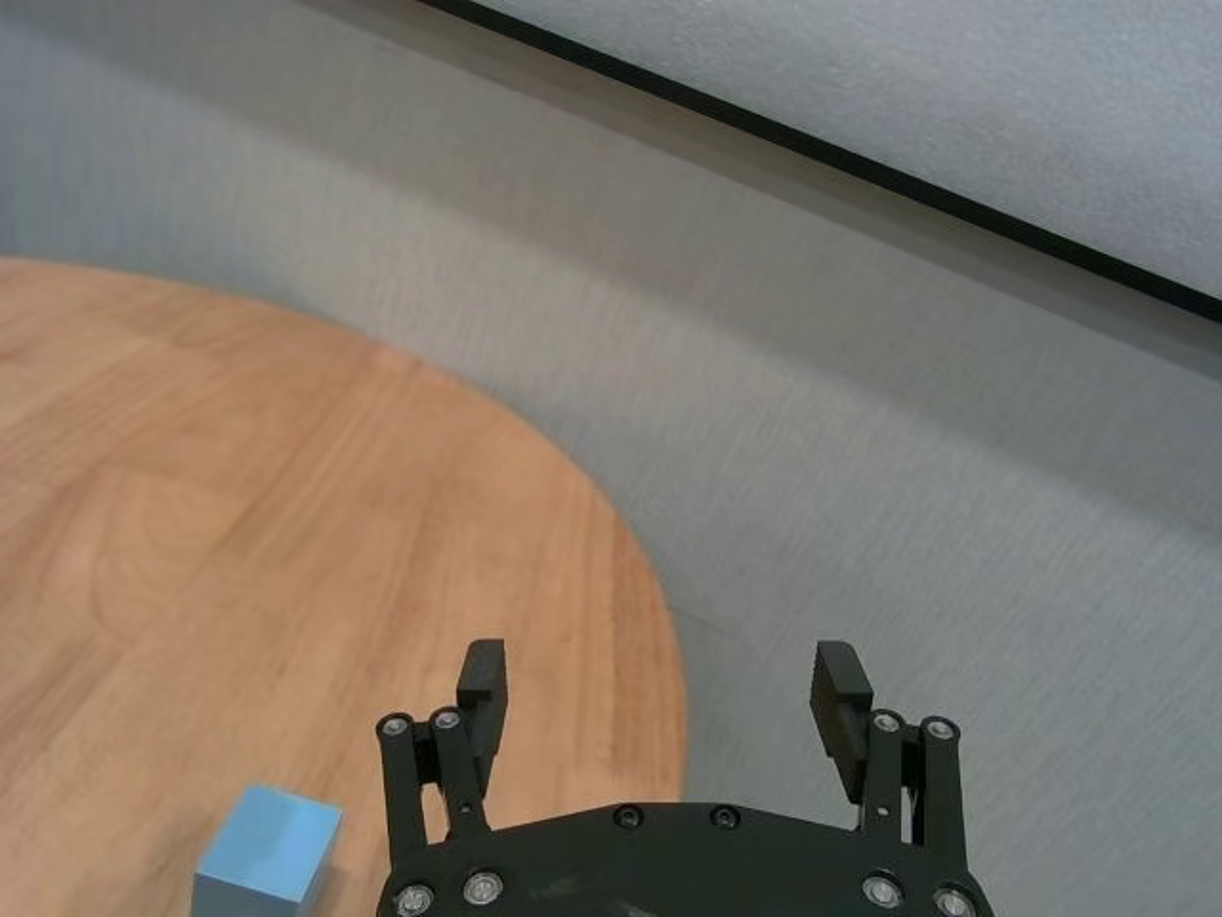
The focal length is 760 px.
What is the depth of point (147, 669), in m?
0.28
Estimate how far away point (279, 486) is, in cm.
40.4
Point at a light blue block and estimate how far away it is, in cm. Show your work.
Position in the image: (264, 864)
Endpoints: (212, 845), (321, 879)
Size in pixels = sqrt((321 - 212)^2 + (879 - 845)^2) = 114 px
Real size ≈ 3.2 cm
Distance = focal length * real size / size in pixels = 760 * 3.2 / 114 = 21.3 cm
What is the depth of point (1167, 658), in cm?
53.2
